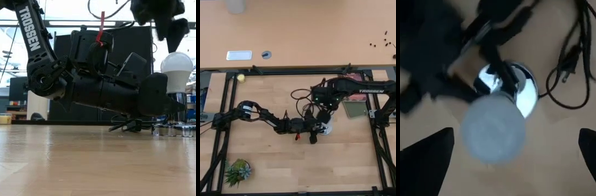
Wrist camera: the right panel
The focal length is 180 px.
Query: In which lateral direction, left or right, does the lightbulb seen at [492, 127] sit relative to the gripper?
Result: left
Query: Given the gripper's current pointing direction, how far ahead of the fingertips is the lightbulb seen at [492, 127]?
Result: 4.2 cm
